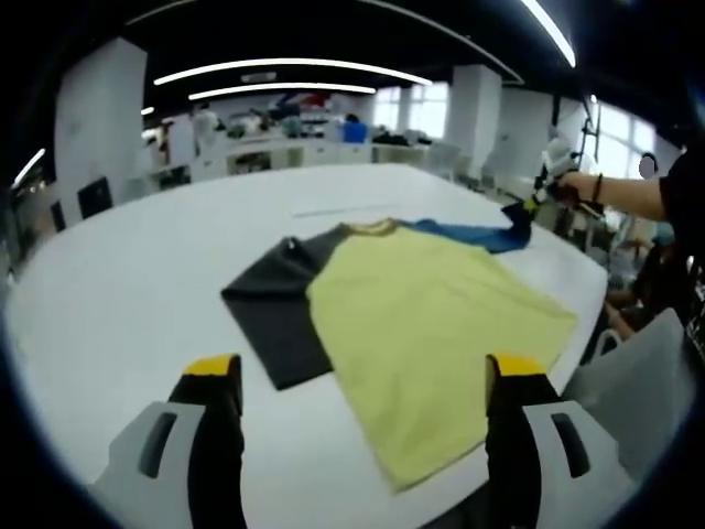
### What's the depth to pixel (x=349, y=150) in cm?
about 234.0 cm

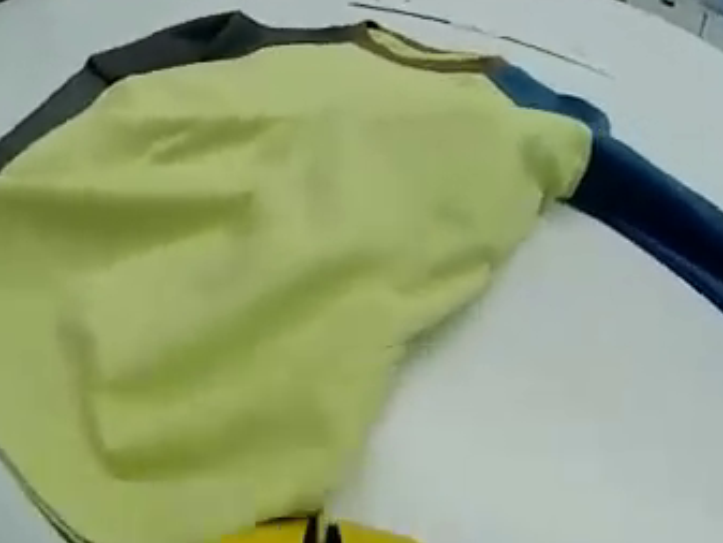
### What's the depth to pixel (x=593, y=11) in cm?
about 58.7 cm

